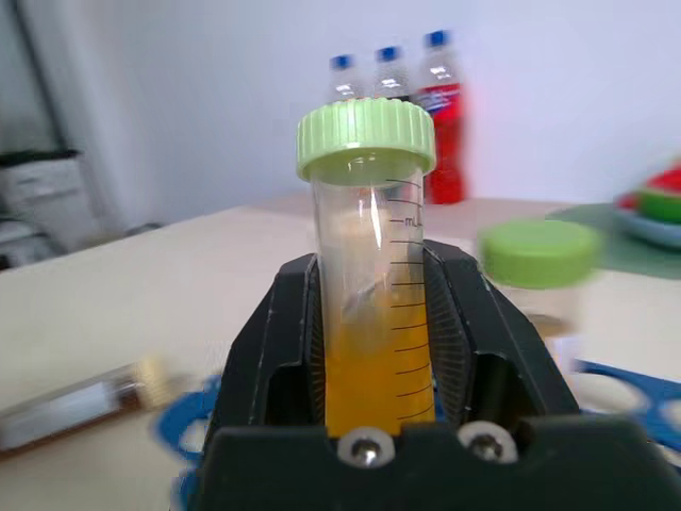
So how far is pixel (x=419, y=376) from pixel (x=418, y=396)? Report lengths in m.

approx. 0.005 meters

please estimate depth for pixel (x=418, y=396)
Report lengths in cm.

approx. 9.8 centimeters

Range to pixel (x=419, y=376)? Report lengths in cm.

approx. 9.8 centimeters

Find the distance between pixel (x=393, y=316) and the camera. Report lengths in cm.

approx. 9.4 centimeters

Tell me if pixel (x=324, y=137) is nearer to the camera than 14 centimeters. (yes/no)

yes

